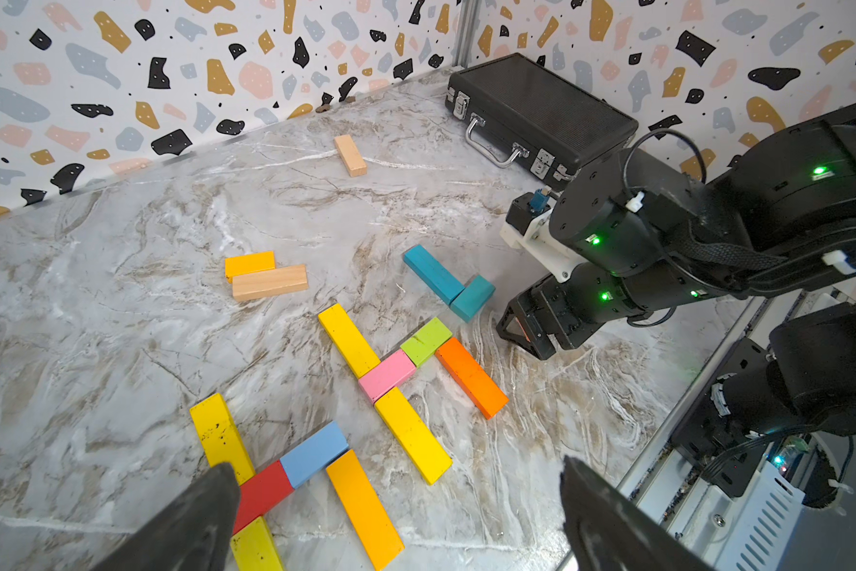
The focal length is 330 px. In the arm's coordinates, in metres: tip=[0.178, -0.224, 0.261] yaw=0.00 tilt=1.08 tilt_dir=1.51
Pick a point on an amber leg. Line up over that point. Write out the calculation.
Amber leg: at (363, 507)
Spot straight below the gripper: (371, 516)
Error right in the picture ≈ -0.008 m
Error up in the picture ≈ 0.006 m
Picture right, in the arm's axes = (cos(yaw), sin(yaw)) = (cos(0.00), sin(0.00)) = (1.000, 0.000)
Picture up, in the arm's axes = (-sin(yaw), cos(yaw)) = (0.000, 1.000)
Move = error right · picture right + error up · picture up = -0.008 · (1.000, 0.000) + 0.006 · (0.000, 1.000) = (-0.008, 0.006) m
New position = tip + move = (0.178, -0.224) + (-0.008, 0.006) = (0.170, -0.218) m
Distance to move = √((-0.008)² + 0.006²) = 0.010 m
Lined up already (within 0.02 m)? 0.010 < 0.02, so yes
